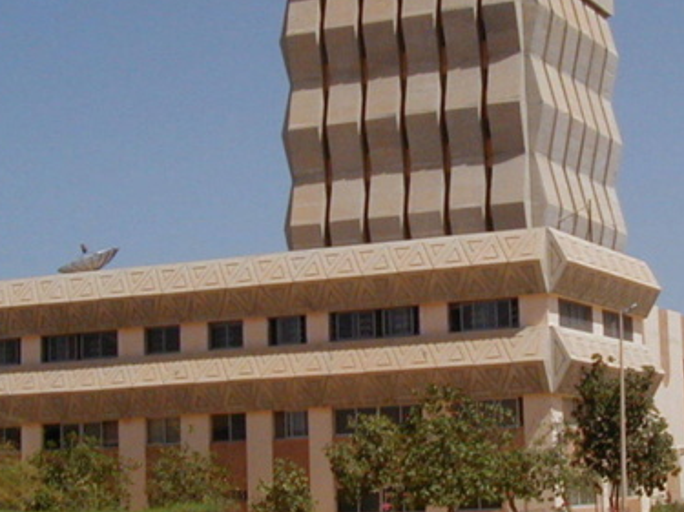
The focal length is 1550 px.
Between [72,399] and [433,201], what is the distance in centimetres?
1977

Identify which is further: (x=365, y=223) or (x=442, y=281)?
(x=365, y=223)

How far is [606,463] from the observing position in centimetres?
6142

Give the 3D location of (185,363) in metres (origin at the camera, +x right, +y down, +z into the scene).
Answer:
(-6.97, 4.80, 69.76)

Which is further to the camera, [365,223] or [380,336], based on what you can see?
[365,223]

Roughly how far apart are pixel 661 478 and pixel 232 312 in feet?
66.6

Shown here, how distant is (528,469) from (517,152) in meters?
22.7

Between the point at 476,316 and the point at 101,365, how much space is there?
61.2 ft

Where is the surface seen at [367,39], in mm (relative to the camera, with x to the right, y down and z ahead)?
(1310, -11098, 79327)

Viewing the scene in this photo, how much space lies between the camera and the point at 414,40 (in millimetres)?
77808

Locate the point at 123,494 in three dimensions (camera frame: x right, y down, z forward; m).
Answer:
(-9.44, 10.33, 67.81)

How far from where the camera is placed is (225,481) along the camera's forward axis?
6628 cm

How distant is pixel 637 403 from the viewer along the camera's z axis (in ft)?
199

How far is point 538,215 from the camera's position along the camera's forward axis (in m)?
74.1

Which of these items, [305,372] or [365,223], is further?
[365,223]

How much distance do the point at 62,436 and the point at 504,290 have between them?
22479 mm

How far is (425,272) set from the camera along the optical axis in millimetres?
64411

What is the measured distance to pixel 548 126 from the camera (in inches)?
2980

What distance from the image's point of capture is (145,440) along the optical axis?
71085 millimetres

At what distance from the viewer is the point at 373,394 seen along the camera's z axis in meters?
65.1

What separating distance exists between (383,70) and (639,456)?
2712cm
